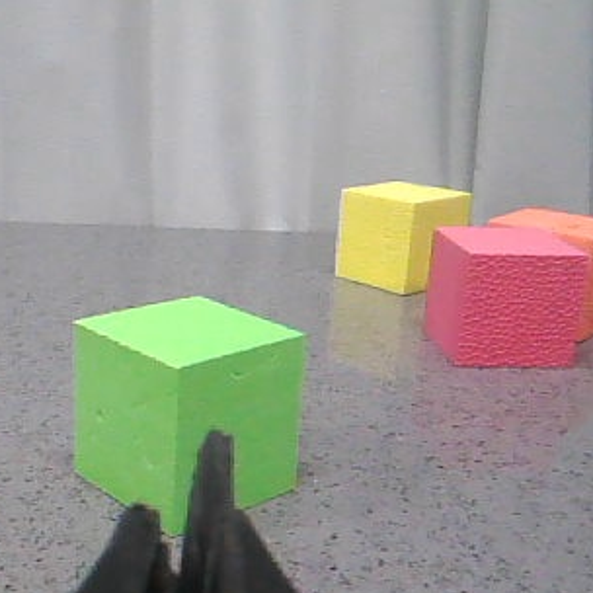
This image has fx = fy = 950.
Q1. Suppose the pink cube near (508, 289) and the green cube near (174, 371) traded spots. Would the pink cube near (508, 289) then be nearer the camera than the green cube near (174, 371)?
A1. Yes.

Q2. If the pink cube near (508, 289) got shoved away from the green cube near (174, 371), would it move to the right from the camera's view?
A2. Yes.

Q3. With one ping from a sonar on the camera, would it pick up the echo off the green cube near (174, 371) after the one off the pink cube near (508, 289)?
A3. No.

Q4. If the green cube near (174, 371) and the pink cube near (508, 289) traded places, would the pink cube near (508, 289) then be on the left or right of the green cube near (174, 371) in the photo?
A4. Left.

